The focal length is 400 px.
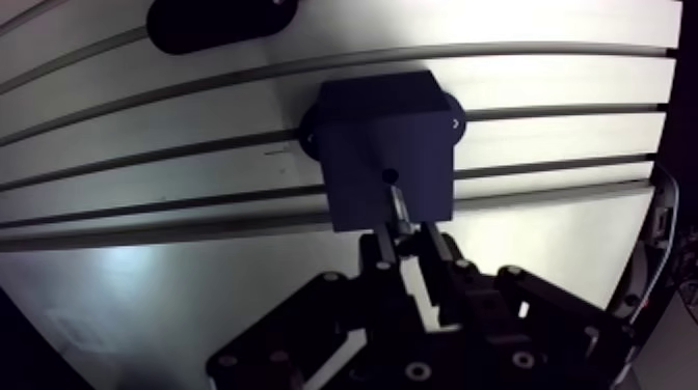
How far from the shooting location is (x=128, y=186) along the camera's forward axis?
1.049ft

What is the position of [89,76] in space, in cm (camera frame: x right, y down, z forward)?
(-19.1, -9.6, 25.9)

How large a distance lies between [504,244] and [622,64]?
18.7 cm

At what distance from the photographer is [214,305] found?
39.4cm

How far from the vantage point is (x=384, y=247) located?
0.153 metres

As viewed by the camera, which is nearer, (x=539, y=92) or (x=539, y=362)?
(x=539, y=362)

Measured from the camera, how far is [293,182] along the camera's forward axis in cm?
31.1

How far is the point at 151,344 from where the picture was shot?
0.455 m

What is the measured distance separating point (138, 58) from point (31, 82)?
0.386ft

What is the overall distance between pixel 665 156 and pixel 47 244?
2.131ft

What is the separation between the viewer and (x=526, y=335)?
0.088 metres

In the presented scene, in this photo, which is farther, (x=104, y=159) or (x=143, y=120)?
(x=104, y=159)

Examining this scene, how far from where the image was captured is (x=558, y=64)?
0.800 ft

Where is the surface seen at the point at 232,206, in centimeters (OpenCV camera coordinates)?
(-8.6, 0.7, 33.0)

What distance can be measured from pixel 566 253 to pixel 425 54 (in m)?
0.236

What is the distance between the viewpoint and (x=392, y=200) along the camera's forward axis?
20.0 cm

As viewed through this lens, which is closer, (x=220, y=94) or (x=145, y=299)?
(x=220, y=94)

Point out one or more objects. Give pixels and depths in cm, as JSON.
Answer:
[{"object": "thin metal bolt", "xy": [397, 204], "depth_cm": 19.6}, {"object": "dark blue block", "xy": [358, 135], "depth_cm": 20.9}]
